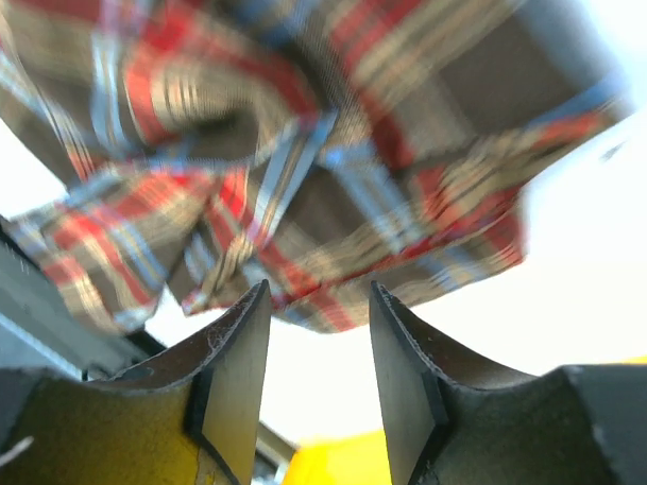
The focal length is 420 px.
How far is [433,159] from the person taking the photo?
18.2 cm

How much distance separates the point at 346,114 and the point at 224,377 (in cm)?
13.1

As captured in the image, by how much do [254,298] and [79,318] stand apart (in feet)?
1.009

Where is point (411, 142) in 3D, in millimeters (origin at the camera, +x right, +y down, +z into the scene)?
(40, -45, 186)

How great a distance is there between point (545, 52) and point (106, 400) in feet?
0.569

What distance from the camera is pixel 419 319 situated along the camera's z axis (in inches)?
4.22

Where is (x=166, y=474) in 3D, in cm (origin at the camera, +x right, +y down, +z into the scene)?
(-2.2, 3.3, 5.8)

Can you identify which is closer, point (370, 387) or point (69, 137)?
point (69, 137)

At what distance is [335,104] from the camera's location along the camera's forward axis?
0.586ft

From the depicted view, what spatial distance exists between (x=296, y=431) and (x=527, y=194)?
1.033 ft

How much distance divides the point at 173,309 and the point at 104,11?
23.2 cm

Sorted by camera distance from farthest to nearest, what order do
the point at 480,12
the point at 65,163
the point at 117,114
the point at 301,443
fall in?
the point at 301,443, the point at 65,163, the point at 117,114, the point at 480,12

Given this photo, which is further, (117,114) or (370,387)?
(370,387)

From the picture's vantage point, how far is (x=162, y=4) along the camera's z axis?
0.555 feet

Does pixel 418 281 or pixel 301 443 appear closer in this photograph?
pixel 418 281

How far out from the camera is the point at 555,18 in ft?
0.478

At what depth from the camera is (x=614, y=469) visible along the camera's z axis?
0.029 m

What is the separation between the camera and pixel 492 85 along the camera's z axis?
0.162m

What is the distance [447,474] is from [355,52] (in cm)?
16.3

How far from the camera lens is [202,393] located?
6.5 centimetres

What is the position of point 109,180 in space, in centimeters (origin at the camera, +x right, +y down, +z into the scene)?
(-12.5, -3.6, 24.2)

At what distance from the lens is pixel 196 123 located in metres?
0.173

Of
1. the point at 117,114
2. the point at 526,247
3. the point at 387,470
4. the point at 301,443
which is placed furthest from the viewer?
the point at 301,443
